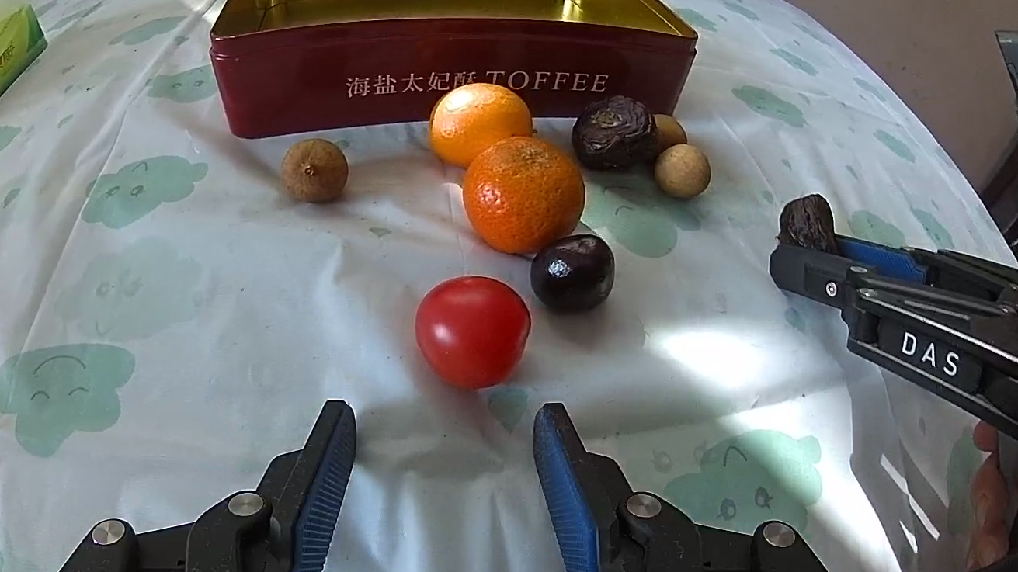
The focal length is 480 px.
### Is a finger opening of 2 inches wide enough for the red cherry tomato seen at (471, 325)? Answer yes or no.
Yes

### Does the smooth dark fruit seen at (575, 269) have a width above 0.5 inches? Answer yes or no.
Yes

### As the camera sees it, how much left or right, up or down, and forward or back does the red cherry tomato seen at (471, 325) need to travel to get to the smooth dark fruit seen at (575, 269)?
Right by 1.3 inches, then up by 0.6 inches, then forward by 0.8 inches

